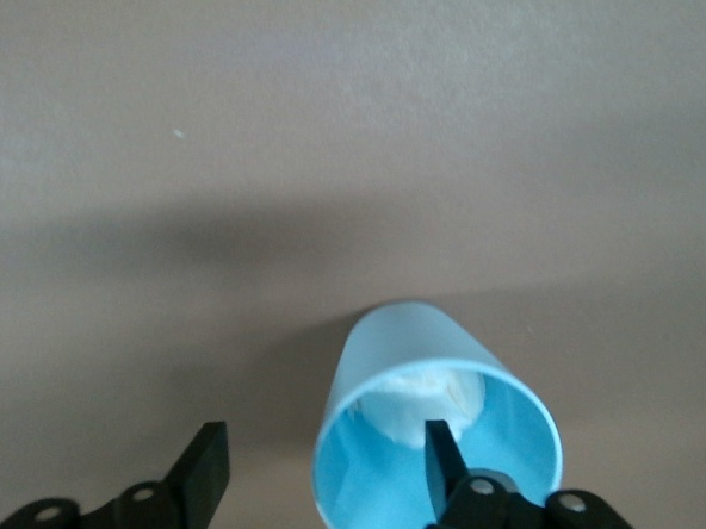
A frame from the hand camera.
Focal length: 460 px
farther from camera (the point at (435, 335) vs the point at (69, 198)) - the point at (69, 198)
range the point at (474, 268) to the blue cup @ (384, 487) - 98 millimetres
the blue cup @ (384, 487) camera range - 178 millimetres
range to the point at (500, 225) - 198 millimetres
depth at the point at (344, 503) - 160 millimetres
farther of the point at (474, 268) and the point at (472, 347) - the point at (474, 268)
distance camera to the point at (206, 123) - 186 millimetres
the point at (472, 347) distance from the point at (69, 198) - 172 millimetres
